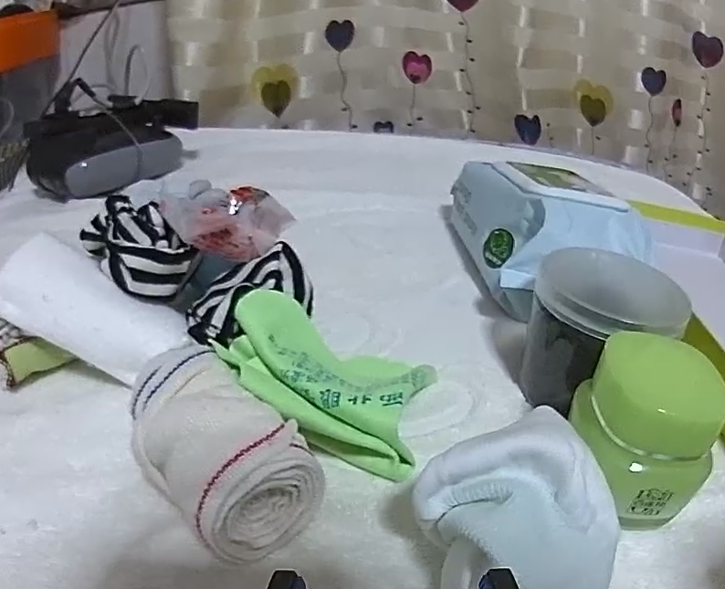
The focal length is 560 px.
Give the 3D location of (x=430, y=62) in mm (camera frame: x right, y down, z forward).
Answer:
(93, -346, 776)

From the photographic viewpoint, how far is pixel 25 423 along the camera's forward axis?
21.7cm

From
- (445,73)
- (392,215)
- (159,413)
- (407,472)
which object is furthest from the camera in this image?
(445,73)

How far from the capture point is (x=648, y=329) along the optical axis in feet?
0.65

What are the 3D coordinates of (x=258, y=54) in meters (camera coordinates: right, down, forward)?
(-0.138, -0.331, 0.707)

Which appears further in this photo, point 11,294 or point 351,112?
point 351,112

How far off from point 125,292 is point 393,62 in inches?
24.81

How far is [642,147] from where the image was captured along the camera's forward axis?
81.7 cm

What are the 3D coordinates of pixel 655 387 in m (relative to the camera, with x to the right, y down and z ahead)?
(0.095, 0.026, 0.164)

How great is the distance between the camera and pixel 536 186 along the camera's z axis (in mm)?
296

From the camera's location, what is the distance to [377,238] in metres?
0.39

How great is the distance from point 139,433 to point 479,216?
240 millimetres

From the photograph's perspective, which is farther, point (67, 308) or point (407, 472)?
point (67, 308)

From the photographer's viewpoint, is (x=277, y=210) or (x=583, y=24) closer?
(x=277, y=210)

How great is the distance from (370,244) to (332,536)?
0.23m

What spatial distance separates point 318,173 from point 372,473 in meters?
0.36

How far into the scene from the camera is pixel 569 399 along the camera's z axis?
0.745ft

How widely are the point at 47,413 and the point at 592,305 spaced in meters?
0.24

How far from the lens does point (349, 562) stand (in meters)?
0.17

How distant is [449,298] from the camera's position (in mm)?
320

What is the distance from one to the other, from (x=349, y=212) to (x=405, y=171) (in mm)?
122

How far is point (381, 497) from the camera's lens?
0.628ft

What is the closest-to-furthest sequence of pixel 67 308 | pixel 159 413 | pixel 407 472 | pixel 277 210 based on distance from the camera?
pixel 159 413, pixel 407 472, pixel 67 308, pixel 277 210
